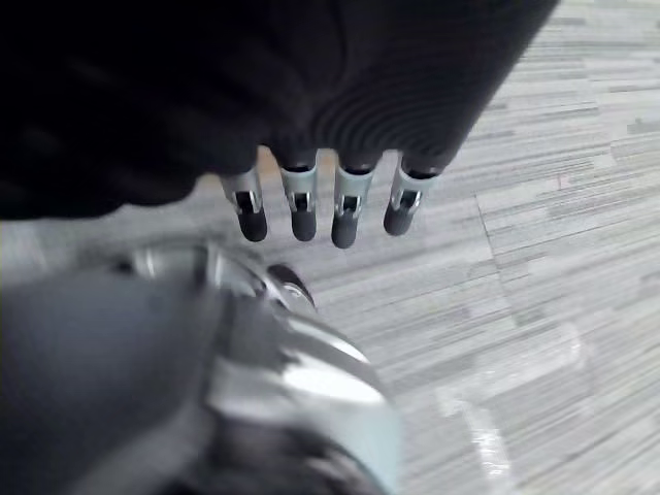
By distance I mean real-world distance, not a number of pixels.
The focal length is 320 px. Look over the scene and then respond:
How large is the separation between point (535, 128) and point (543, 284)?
413mm

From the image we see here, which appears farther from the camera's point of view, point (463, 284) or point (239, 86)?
point (463, 284)

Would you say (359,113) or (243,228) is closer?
(359,113)

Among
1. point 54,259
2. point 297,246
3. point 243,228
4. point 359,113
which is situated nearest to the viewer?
point 359,113

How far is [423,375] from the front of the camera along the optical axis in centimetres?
69.2

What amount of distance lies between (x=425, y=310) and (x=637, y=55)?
1069mm

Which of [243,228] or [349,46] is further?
[243,228]

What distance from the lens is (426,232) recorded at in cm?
75.4

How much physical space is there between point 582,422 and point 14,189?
1.00m

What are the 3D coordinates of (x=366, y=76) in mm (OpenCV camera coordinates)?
(11, -41, 71)

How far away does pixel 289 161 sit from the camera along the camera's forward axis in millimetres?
148

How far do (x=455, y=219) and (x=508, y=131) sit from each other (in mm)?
298

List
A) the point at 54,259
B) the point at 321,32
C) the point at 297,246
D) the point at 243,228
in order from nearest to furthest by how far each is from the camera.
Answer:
1. the point at 321,32
2. the point at 243,228
3. the point at 54,259
4. the point at 297,246

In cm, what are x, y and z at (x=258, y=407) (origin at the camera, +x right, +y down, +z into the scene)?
(-3.3, 8.4, 19.0)

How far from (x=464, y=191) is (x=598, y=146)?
43.0 cm

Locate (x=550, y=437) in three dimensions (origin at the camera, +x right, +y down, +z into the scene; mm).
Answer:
(512, 379, 707)

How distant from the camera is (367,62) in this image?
0.220 ft

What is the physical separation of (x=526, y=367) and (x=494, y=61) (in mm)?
833

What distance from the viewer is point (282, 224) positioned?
0.71 m

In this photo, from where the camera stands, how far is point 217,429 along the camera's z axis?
0.17 meters

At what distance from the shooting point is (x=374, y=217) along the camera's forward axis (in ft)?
2.44

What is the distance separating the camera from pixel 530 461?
0.69m

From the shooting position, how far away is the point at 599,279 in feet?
2.60
